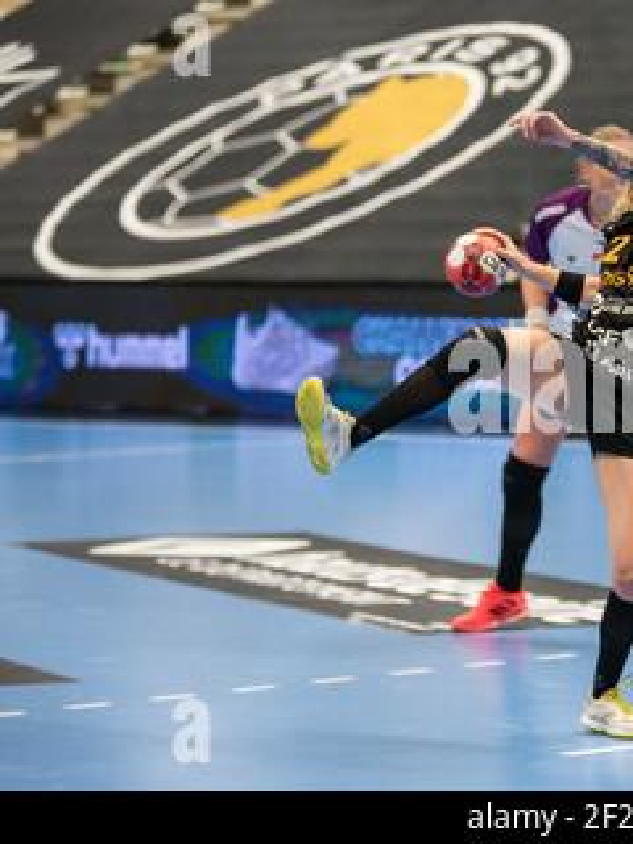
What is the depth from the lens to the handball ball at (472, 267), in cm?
1776.6
